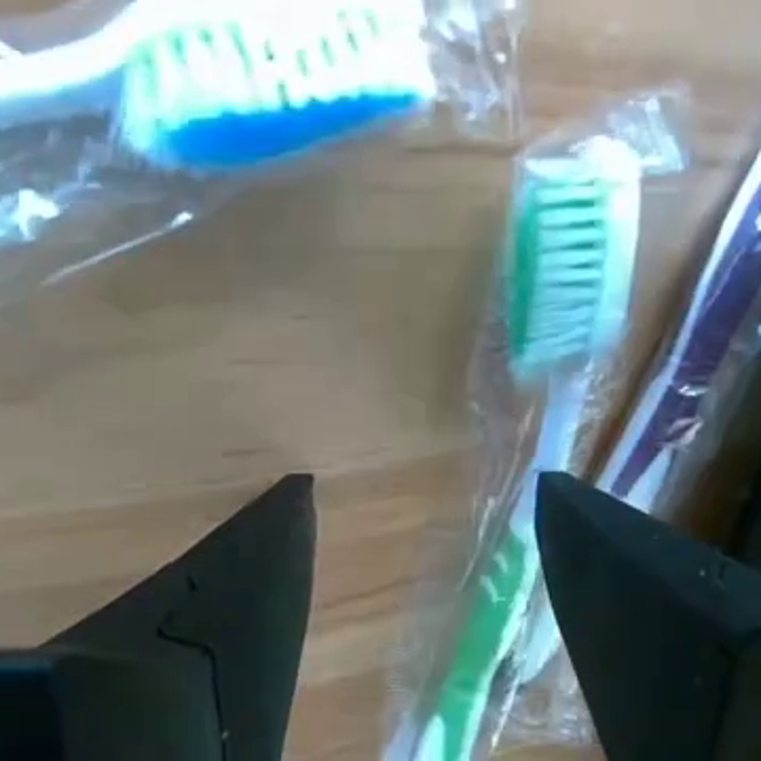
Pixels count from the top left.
For the TCP to reach the green-handled toothbrush, what translation is needed in the TCP frame?

0.017 m to the right; 0.045 m up; 0.001 m forward

